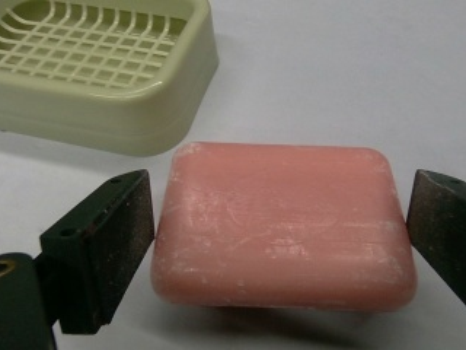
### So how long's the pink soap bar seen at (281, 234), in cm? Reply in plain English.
I'd put the pink soap bar seen at (281, 234) at 6.4 centimeters.

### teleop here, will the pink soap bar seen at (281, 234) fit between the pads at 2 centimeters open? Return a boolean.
false

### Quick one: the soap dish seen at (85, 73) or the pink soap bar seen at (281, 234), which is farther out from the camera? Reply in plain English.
I think the soap dish.

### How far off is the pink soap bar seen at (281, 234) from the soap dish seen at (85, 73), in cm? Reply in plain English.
Looks like 12.7 centimeters.

